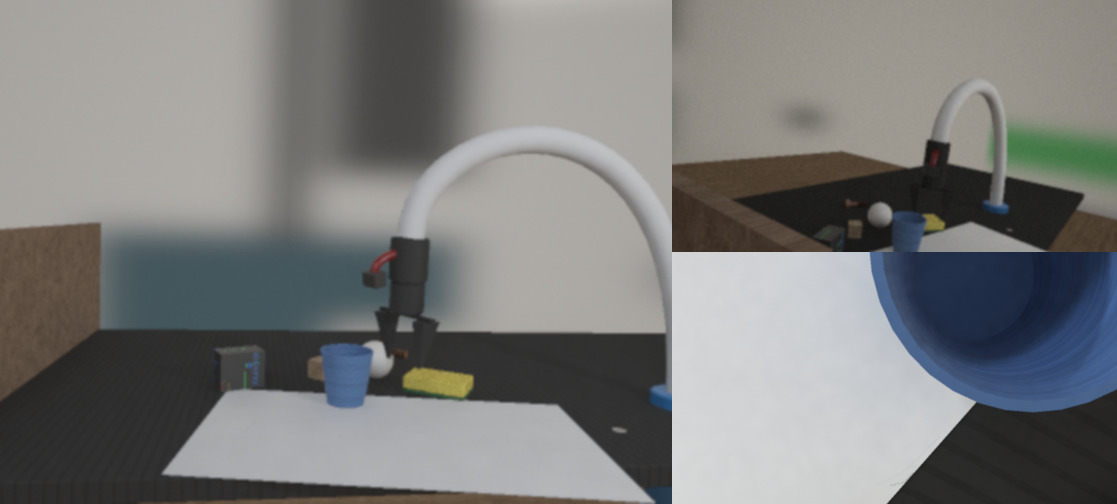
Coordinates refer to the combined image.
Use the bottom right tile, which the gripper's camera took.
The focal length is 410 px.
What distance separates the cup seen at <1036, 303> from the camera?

Roughly 17.2 centimetres

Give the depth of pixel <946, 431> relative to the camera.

Roughly 19.1 centimetres

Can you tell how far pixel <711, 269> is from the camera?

Roughly 18.0 centimetres

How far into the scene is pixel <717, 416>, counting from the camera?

Roughly 18.8 centimetres

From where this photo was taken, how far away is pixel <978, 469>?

Roughly 19.5 centimetres

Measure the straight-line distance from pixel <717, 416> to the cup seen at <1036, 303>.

Roughly 14.9 centimetres

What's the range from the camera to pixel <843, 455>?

Roughly 19.2 centimetres

